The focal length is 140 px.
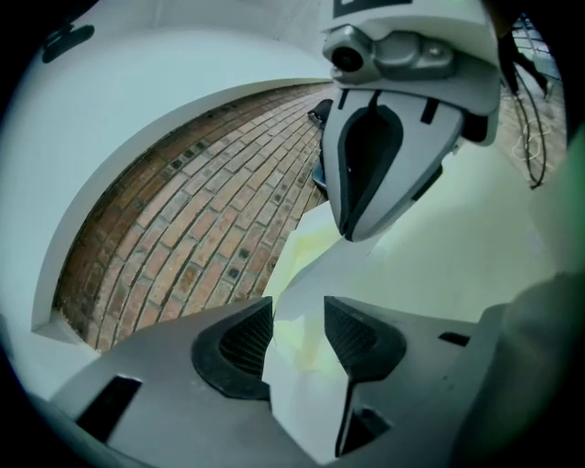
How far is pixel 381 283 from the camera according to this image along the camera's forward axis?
0.681 feet

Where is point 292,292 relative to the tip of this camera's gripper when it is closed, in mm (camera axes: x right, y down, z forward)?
(-16, 118, 269)

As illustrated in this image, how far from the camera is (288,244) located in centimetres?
45.5

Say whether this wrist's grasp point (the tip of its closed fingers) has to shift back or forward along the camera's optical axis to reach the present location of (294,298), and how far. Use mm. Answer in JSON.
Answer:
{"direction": "forward", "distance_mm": 247}

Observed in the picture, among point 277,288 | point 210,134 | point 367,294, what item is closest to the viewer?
point 367,294

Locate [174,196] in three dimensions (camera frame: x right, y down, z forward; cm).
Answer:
(-41.7, -12.5, 37.6)

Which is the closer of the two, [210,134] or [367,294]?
[367,294]

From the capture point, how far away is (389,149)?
0.074m

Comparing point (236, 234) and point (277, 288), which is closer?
point (277, 288)

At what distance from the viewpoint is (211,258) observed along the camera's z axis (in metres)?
0.410

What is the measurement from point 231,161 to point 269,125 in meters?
0.393

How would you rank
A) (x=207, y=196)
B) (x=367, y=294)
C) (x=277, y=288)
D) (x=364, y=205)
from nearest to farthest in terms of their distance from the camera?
(x=364, y=205), (x=367, y=294), (x=277, y=288), (x=207, y=196)

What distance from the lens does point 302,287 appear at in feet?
1.188

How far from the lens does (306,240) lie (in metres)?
0.420

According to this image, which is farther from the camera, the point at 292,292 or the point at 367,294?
the point at 292,292

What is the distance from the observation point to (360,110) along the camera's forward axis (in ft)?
0.272

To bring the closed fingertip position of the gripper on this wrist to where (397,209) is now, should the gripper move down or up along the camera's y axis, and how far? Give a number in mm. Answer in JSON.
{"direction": "up", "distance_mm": 70}

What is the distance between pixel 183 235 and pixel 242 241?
0.203 metres

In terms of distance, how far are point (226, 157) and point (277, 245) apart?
437 mm

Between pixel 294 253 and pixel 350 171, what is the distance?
0.362 metres

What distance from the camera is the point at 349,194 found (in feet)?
0.364

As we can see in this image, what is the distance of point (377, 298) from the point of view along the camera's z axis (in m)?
0.198

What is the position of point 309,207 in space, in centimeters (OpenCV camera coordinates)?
(7.0, -12.8, 70.7)

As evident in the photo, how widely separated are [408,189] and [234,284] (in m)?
0.499

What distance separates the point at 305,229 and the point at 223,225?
289mm

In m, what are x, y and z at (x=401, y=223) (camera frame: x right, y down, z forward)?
(0.206, -0.018, 0.231)

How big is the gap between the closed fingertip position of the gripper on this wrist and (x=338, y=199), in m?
0.087
